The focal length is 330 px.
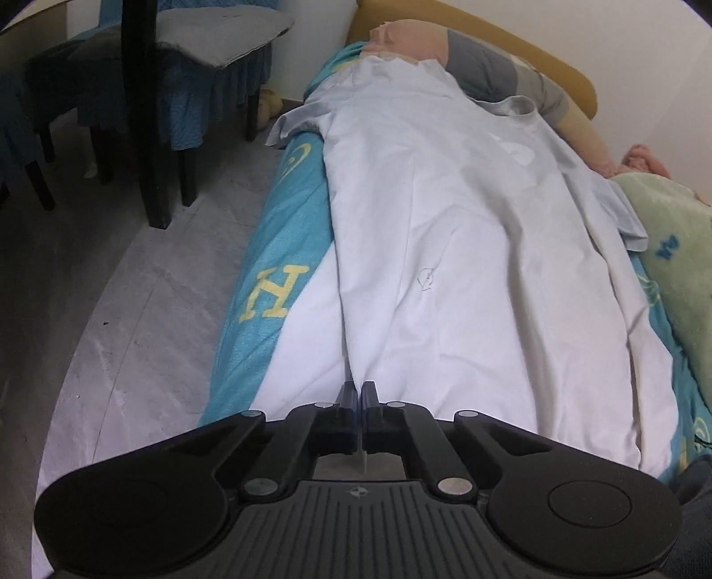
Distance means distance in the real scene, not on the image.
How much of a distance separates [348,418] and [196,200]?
884 millimetres

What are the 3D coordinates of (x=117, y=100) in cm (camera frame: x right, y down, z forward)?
(-56.0, -49.0, 49.3)

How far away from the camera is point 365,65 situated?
1.405 ft

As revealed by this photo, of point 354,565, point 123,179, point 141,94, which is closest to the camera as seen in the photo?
point 354,565

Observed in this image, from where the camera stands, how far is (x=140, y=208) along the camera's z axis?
2.406 feet

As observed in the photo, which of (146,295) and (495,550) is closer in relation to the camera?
(495,550)

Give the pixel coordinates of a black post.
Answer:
(147, 110)

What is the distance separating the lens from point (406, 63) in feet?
1.455

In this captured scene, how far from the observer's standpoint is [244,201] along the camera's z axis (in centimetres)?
83.1

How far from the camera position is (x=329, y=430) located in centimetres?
9.9

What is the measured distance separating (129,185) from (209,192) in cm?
27.6

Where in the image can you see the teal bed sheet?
(275, 249)

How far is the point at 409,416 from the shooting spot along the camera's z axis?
98 mm

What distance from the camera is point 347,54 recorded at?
1.913 feet

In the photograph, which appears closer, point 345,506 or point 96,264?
point 345,506

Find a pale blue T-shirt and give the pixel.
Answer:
(446, 249)

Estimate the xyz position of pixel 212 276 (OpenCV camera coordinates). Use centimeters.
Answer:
(-33.0, -7.9, 69.4)

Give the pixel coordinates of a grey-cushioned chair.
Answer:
(214,57)

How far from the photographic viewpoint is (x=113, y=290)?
60.6cm

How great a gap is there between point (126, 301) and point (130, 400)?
0.746ft

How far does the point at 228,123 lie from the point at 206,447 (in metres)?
1.253
